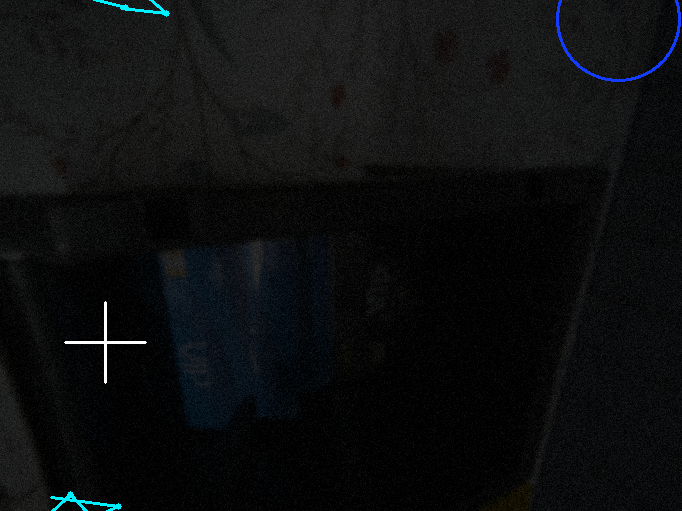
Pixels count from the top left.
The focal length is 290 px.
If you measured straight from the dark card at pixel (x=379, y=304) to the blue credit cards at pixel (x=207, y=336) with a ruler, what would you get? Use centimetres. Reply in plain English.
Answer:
The distance of the dark card at pixel (x=379, y=304) from the blue credit cards at pixel (x=207, y=336) is about 8.0 cm.
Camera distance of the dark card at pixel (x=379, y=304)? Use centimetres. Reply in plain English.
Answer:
Looking through the camera, the dark card at pixel (x=379, y=304) is about 14.5 cm away.
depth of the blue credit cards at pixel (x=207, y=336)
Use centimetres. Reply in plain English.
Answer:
The camera sees the blue credit cards at pixel (x=207, y=336) at a depth of 10.4 cm.
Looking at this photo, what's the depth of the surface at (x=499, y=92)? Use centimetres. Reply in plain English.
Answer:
Relative to the camera, the surface at (x=499, y=92) sits at a depth of 17.0 cm.
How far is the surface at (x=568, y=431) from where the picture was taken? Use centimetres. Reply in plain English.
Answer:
The camera depth at the surface at (x=568, y=431) is 33.2 cm.
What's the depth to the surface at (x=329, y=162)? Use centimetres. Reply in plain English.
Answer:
The distance from the camera to the surface at (x=329, y=162) is 13.3 cm.
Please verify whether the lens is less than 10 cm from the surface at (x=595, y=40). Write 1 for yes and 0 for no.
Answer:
0
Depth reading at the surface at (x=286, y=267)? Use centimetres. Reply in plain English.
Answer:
As far as I can tell, the surface at (x=286, y=267) is 10.9 cm from the camera.
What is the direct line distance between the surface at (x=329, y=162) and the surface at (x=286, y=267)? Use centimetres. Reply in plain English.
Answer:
The distance separating the surface at (x=329, y=162) and the surface at (x=286, y=267) is roughly 5.3 cm.
